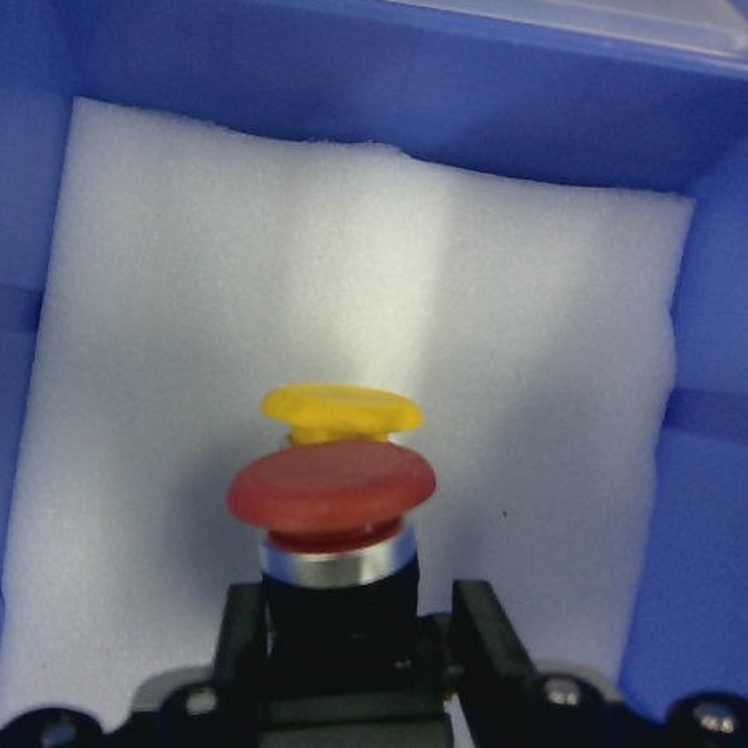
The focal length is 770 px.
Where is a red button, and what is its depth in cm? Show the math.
Location: (321, 494)
Endpoints: (230, 505), (435, 485)
Size in pixels = sqrt((435 - 230)^2 + (505 - 485)^2) = 206 px
True size: about 4.1 cm
Distance = focal length * true size / size in pixels = 770 * 4.1 / 206 = 15.3 cm
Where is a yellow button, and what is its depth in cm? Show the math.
Location: (324, 414)
Endpoints: (265, 414), (421, 414)
Size in pixels = 421 - 265 = 156 px
True size: about 3.6 cm
Distance = focal length * true size / size in pixels = 770 * 3.6 / 156 = 17.8 cm
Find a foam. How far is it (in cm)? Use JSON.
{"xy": [228, 266], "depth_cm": 20.9}
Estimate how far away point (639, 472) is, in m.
0.211
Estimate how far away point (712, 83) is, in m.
0.179
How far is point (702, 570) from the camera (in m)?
0.188
